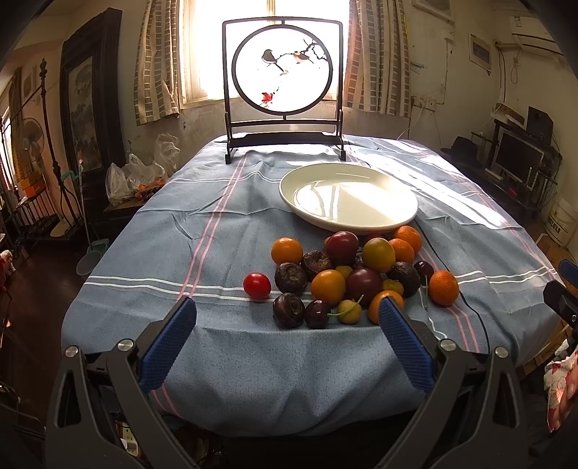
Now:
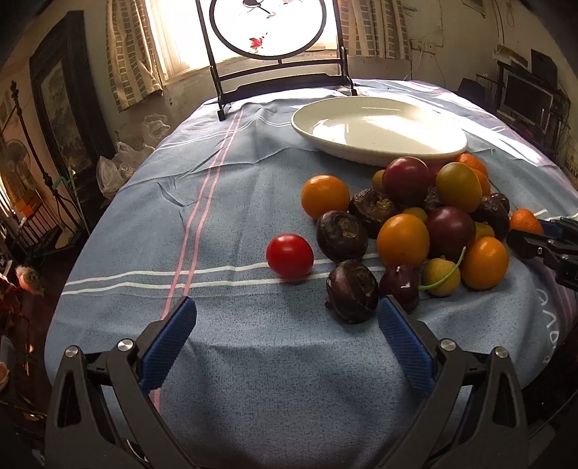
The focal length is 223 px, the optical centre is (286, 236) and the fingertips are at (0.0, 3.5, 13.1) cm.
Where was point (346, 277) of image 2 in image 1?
[283, 301]
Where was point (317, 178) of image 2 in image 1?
[284, 239]
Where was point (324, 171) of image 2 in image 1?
[293, 231]
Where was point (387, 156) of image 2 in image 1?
[338, 227]
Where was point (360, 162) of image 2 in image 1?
[320, 227]
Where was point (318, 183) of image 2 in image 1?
[283, 243]
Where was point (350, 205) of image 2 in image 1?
[302, 259]
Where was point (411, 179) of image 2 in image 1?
[344, 247]
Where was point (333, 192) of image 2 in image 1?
[291, 250]
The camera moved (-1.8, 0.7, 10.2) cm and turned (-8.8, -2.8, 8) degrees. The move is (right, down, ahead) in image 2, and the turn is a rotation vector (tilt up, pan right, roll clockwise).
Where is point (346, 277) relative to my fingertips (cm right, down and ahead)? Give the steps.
Match in image 1: (283, 301)
Lens distortion: small
Corrected for the turn = (283, 301) rotated by (8.8, 2.8, -8) degrees = (300, 264)
Parallax in x = 300 - 346 = -46 px
Pixels from centre = 300 - 286 = 14 px
Depth = (focal length × move right - pixels from centre × move ahead) / parallax = (223 × (-1.8) - 14 × 10.2) / (-46) = (-401.4 - 142.8) / (-46) = -544.2 / (-46) = 11.8 cm
Right of the camera = (x - centre x) × depth / focal length = (346 - 286) × 11.8 / 223 = 3.2 cm
Down from the camera = (y - centre y) × depth / focal length = (277 - 236) × 11.8 / 223 = 2.2 cm
From the fingertips = (right, down, depth) - fingertips = (3.2, 2.2, 11.8) - (0.0, 3.5, 13.1) = (3.2, -1.3, -1.3) cm
Would the fingertips close on that exact spot? maybe
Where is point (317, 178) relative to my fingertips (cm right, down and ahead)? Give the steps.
Match in image 1: (284, 239)
Lens distortion: too large to triangulate
Depth by eye ≈ 17.0 cm
Right of the camera ≈ 2.4 cm
Down from the camera ≈ -4.6 cm
From the fingertips = (right, down, depth) - fingertips = (2.4, -4.6, 17.0) - (0.0, 3.5, 13.1) = (2.4, -8.1, 3.9) cm
Would the fingertips close on that exact spot? no
